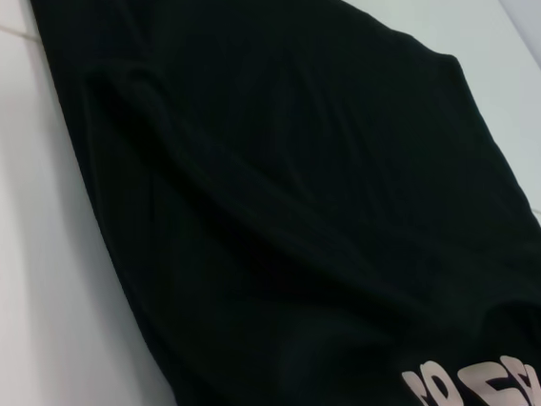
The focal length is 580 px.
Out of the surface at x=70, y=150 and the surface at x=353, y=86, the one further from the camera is the surface at x=353, y=86.
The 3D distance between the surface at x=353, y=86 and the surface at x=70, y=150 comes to 249 millimeters.
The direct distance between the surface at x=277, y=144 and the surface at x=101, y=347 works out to 163 millimeters.
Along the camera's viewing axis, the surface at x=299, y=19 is 431 millimeters out.
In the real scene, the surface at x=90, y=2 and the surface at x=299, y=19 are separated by 181 millimeters, point to point.
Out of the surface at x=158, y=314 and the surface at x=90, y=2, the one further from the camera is the surface at x=90, y=2.
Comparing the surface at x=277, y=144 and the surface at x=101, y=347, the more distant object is the surface at x=277, y=144.
